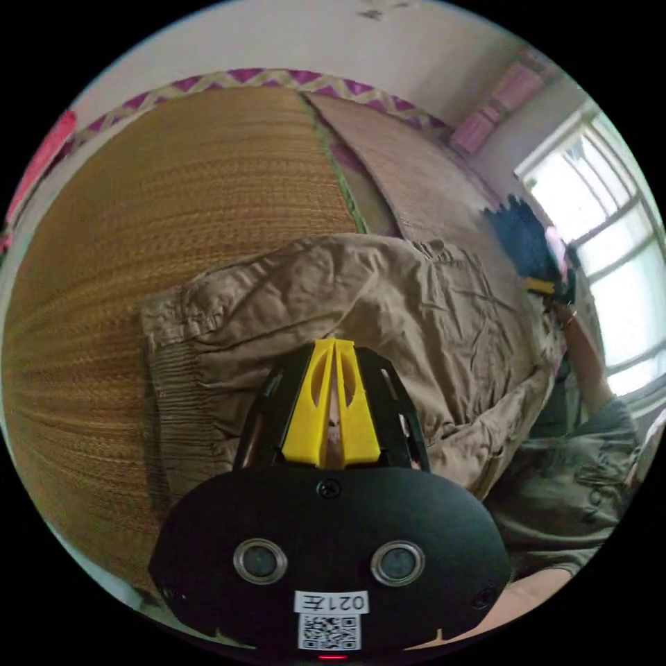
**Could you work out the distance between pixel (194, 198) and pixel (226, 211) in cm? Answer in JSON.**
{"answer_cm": 6.3}

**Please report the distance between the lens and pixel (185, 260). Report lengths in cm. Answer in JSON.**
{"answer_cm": 16.0}

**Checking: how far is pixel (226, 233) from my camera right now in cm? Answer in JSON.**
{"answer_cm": 18.1}

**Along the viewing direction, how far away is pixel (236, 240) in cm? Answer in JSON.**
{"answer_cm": 18.3}

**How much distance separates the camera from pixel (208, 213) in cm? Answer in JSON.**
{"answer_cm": 18.1}

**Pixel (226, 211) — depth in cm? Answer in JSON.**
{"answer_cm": 18.9}

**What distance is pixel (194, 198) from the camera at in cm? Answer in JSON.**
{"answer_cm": 17.9}

